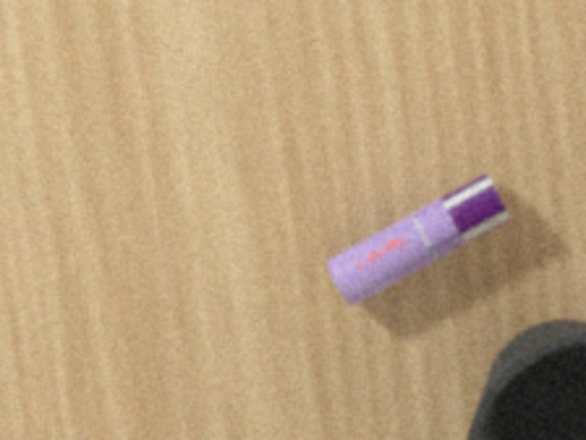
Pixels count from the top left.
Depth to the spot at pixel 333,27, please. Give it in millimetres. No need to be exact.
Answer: Estimated at 469 mm.
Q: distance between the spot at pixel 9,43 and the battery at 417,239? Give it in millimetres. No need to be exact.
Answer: About 161 mm.
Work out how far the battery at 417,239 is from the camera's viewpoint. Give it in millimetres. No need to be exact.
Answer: The depth is 459 mm.
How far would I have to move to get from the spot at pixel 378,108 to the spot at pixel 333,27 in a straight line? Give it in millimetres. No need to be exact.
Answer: About 33 mm apart.
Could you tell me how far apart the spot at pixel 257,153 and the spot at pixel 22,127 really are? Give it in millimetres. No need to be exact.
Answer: Roughly 85 mm.
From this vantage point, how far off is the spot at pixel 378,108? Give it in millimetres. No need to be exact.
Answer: The depth is 472 mm.
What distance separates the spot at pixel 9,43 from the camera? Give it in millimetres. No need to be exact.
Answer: Maybe 477 mm.
